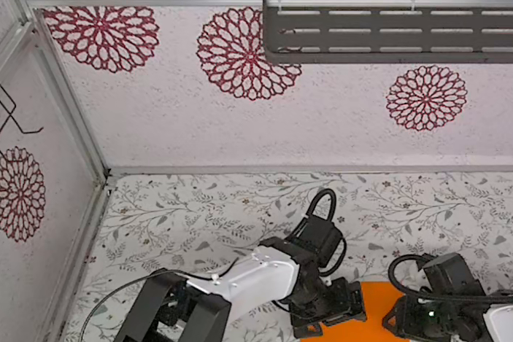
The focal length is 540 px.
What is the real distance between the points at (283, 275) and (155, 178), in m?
0.648
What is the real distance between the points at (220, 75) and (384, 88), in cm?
33.6
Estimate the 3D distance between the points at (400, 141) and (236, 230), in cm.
42.2
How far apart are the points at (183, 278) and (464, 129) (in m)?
0.828
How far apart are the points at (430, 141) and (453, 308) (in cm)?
56.2
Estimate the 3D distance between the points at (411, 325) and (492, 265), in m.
0.290
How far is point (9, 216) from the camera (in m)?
0.948
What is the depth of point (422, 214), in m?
1.163
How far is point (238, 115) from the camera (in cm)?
117.3
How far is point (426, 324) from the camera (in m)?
0.864
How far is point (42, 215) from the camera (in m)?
1.056
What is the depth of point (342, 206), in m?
1.178
